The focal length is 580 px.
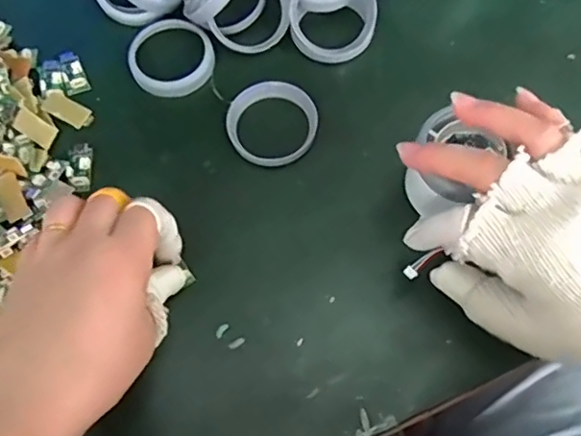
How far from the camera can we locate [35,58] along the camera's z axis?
414 mm

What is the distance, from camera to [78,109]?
39.4 centimetres

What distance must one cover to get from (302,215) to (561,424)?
0.896 ft

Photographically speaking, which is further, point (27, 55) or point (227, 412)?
point (27, 55)

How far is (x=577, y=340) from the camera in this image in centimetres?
26.8

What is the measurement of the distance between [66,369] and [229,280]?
12.1cm

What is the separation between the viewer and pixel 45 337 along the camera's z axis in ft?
0.816

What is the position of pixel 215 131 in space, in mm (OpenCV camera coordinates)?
(-51, -59, 393)

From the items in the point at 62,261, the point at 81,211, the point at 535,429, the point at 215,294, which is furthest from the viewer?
the point at 535,429

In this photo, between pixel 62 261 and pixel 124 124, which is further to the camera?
pixel 124 124

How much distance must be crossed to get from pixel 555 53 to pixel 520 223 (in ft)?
0.638

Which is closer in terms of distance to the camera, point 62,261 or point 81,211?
point 62,261

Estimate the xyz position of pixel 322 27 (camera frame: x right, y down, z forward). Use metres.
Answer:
(0.023, -0.137, 0.418)

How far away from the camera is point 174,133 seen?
0.394m

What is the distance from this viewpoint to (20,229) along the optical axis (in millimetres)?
358

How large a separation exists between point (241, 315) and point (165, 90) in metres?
0.169

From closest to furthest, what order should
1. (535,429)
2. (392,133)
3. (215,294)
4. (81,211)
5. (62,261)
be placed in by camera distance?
(62,261) < (81,211) < (215,294) < (392,133) < (535,429)

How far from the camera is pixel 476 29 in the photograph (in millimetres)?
418

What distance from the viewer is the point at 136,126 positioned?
1.296ft

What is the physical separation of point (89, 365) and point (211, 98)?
0.688 feet

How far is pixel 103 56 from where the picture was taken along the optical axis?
0.416m

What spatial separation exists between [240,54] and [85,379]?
9.73 inches

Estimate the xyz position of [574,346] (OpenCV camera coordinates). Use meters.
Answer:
(0.133, 0.060, 0.271)
